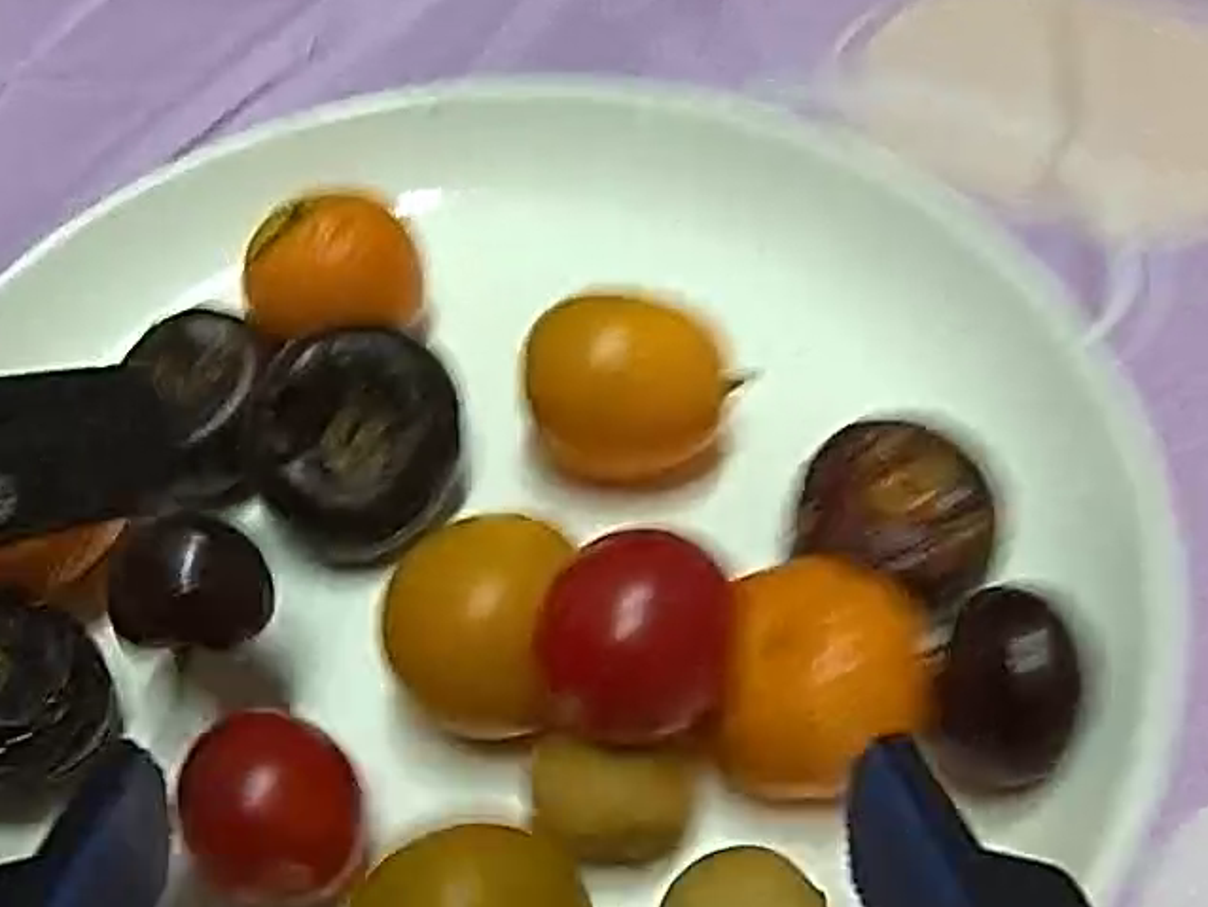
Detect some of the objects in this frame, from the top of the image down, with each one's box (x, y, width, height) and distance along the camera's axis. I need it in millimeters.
yellow tomato: [523, 293, 214, 194], 211 mm
black dried fruit: [248, 328, 216, 238], 214 mm
black dried fruit: [793, 418, 205, 205], 192 mm
yellow tomato: [379, 515, 197, 225], 178 mm
red cherry tomato: [534, 530, 199, 216], 156 mm
dark purple grape: [935, 587, 150, 204], 159 mm
red cherry tomato: [176, 712, 186, 195], 163 mm
green olive: [530, 735, 169, 130], 165 mm

